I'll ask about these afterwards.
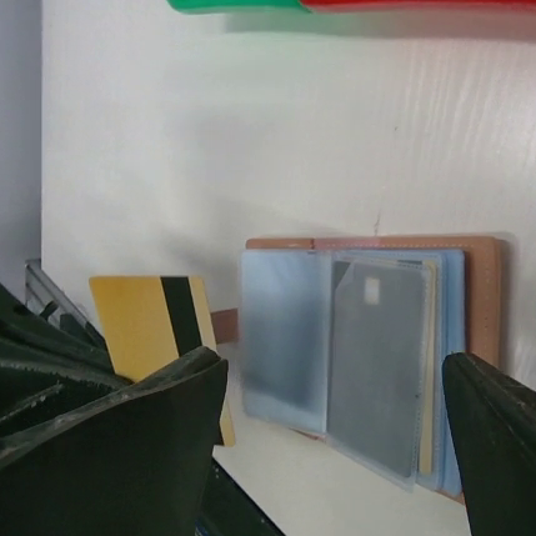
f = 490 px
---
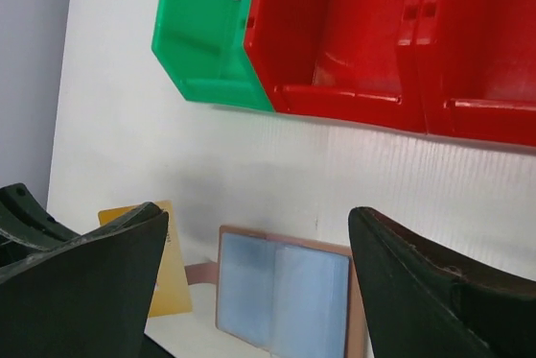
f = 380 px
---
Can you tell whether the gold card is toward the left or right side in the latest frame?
left

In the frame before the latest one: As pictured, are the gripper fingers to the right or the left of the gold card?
right

